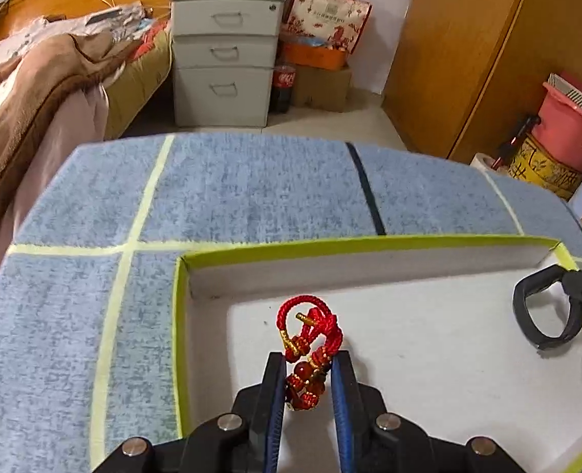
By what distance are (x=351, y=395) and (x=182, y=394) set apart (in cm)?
5.9

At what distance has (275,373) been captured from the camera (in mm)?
96

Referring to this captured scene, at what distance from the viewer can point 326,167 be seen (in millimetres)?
243

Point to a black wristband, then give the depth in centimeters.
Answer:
[541, 309], 17.8 centimeters

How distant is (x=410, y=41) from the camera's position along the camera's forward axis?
1211 millimetres

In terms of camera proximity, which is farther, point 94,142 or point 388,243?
point 94,142

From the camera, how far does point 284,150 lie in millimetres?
251

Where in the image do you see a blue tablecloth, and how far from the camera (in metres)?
(235, 194), 0.209 metres

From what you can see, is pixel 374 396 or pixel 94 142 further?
pixel 94 142

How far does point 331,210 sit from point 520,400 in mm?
173

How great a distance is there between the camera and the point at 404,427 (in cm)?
6.5

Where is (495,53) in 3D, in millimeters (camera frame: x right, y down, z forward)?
(591, -580, 682)

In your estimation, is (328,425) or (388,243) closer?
(328,425)

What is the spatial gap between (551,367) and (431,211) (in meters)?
0.148

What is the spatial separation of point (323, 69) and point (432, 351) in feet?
4.662

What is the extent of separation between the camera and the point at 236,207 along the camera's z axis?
20.0 centimetres

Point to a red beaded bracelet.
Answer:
[306,347]

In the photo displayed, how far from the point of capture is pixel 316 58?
4.144 feet

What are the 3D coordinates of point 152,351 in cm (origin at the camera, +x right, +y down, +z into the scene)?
(-6.6, 5.2, 13.0)

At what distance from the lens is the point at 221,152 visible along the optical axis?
0.240 m

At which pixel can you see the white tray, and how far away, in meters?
(440, 337), 0.154 meters
